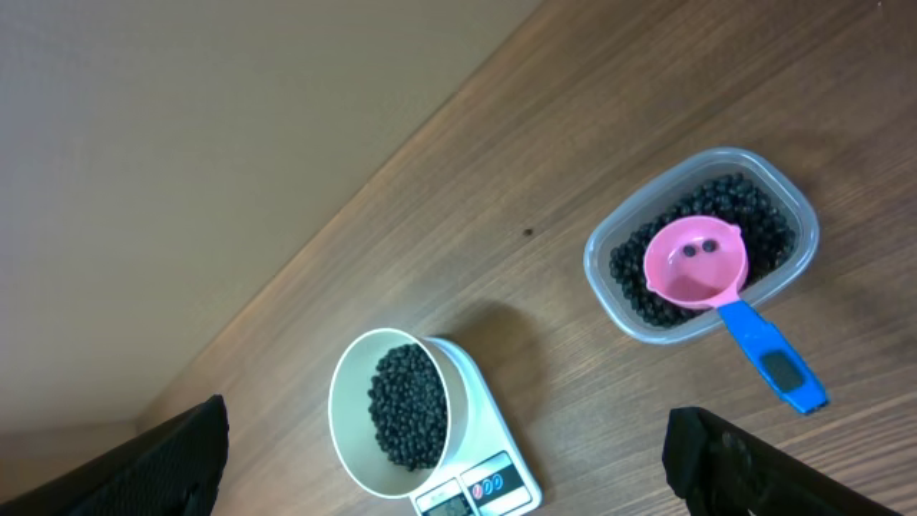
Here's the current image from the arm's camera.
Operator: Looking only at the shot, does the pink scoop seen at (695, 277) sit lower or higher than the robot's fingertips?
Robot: Higher.
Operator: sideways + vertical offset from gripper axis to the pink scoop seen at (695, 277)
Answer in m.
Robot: right: 0.199, down: 0.104
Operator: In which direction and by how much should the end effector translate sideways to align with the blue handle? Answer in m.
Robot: right: 0.213
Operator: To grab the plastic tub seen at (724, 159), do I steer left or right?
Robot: right
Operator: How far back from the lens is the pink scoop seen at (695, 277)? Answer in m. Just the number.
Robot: 0.385
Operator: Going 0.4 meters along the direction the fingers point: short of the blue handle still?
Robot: Nope.
